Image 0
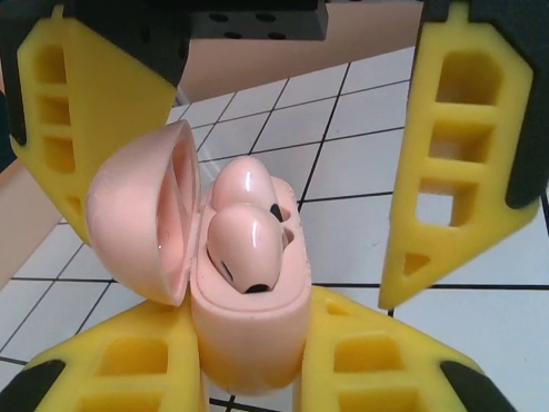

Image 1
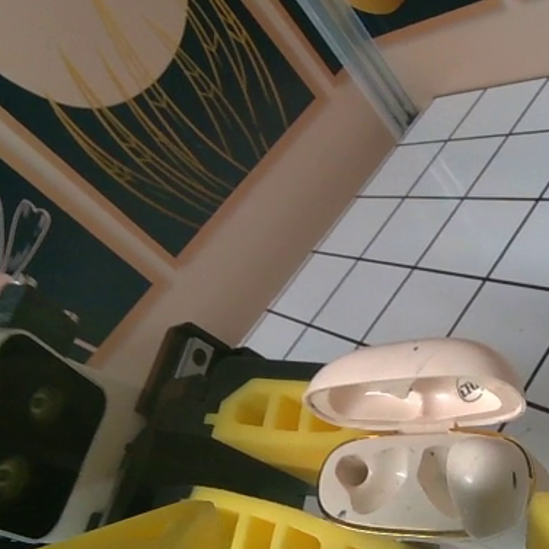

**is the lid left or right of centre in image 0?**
Left.

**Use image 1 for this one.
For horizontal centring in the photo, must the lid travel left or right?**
Left.

